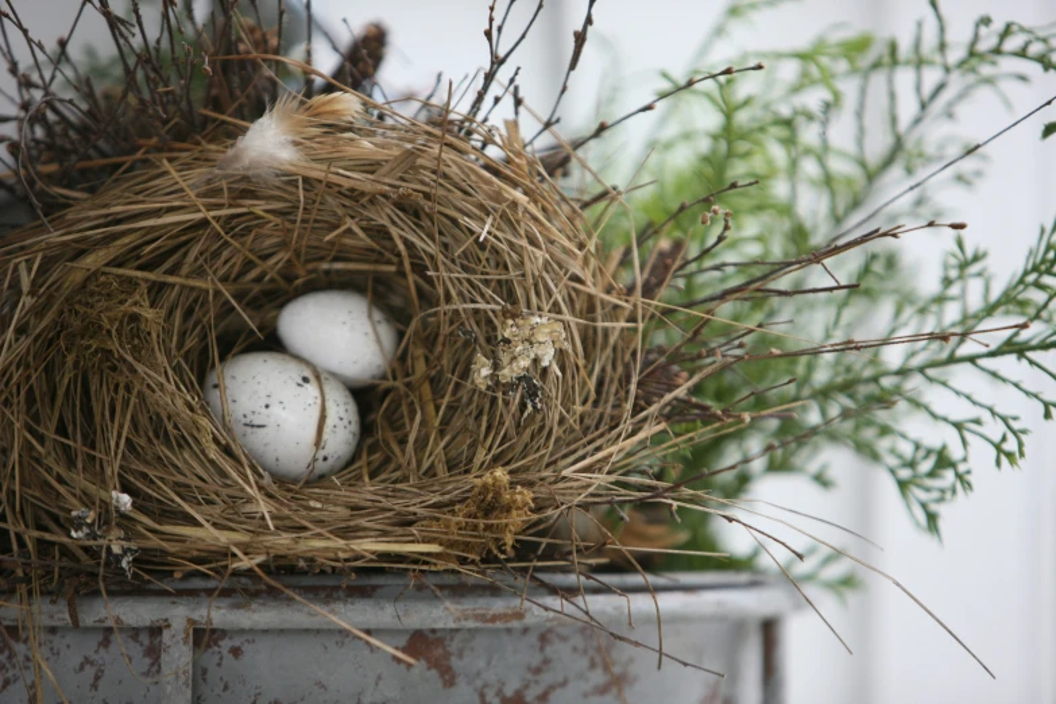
what's the real distance the white speckled egg at (x=286, y=414) to the white feather at (x=265, y=143)
(in centimeters) Reply in plain English.
Answer:
Around 4.8 cm, point to point.
Judging by the image, how wide do you think the white speckled egg at (x=286, y=414) is (centimeters)? Reply in plain English.
Answer:
About 2.0 cm, judging by the image.
How long is the white speckled egg at (x=286, y=414), measured along its longest visible side (centimeters)? Reply in plain English.
Answer:
Looks like 2.9 cm.
Depth reading at the white speckled egg at (x=286, y=414) (centimeters)? Reply in plain English.
Answer:
That's 19.0 cm.
